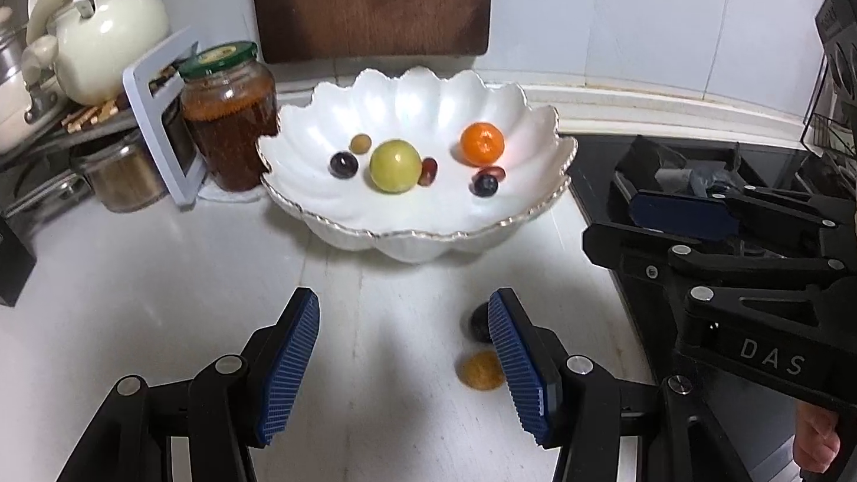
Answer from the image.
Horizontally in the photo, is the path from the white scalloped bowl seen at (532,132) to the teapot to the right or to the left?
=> left
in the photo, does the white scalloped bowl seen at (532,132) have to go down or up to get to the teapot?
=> up
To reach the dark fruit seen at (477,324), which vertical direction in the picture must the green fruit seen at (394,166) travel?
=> down
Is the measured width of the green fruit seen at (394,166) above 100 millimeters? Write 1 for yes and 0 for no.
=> 0
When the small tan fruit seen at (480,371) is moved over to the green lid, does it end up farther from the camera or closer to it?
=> farther
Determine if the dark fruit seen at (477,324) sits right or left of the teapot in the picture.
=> right
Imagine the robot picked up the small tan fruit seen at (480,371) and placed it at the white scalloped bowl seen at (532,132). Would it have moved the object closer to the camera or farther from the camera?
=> farther
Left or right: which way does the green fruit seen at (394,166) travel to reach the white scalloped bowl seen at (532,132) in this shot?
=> right
